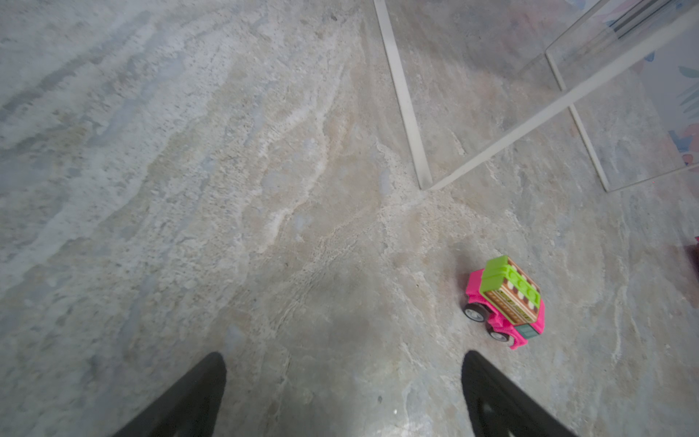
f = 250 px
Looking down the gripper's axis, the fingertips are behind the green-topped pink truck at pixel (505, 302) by 4 centimeters.
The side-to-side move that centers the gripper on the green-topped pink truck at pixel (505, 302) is 9 centimeters right.
